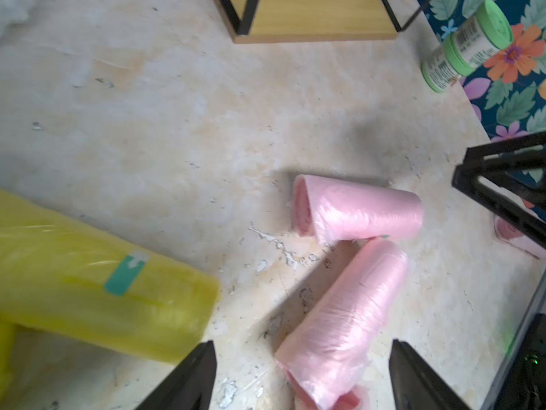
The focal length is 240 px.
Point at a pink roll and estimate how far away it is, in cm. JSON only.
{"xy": [339, 210], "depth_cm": 20.4}
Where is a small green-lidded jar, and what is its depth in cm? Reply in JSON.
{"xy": [482, 36], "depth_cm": 34.2}
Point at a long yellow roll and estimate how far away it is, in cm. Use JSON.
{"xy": [64, 279], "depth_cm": 11.6}
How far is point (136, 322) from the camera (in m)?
0.125
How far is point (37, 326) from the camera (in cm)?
11.0
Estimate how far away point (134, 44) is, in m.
0.207
